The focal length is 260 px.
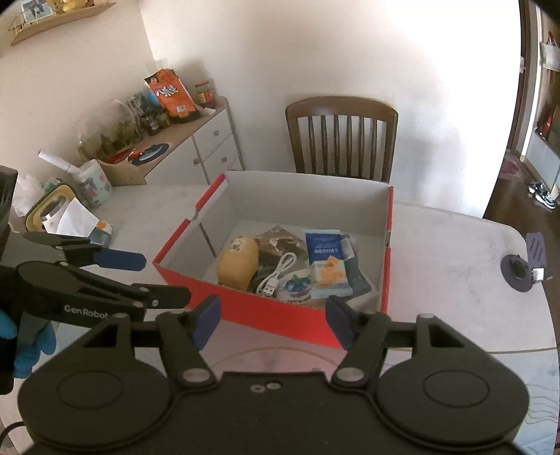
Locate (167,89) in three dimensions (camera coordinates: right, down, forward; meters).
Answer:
(-0.408, -0.557, 0.808)

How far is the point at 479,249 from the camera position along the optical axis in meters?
0.342

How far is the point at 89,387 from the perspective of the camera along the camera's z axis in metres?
0.040

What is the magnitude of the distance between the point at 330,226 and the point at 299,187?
0.086m

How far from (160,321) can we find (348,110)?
3.145 feet

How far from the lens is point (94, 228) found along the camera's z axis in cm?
47.3

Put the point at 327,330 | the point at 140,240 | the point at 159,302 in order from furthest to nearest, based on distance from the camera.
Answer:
the point at 140,240 → the point at 327,330 → the point at 159,302

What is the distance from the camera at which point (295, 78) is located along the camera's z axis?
837 millimetres

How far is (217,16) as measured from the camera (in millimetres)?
703

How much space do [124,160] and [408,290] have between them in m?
0.875

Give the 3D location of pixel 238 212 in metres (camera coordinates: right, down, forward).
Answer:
(-0.066, -0.042, 0.464)

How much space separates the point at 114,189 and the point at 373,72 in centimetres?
95.2

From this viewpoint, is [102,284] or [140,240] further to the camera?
[140,240]

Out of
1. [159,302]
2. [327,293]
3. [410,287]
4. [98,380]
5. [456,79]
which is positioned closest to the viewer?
[98,380]

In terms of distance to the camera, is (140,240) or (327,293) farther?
(140,240)

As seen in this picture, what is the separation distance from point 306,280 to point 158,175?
0.606m

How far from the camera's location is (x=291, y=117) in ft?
2.930

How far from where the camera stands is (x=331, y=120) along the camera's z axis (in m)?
0.893

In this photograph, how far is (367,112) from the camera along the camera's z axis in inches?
32.12

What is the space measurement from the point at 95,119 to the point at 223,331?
85.9cm

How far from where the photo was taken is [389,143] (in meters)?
0.824

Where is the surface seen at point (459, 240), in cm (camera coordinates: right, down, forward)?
(31.8, 0.8, 36.4)

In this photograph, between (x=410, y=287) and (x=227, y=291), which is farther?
(x=410, y=287)
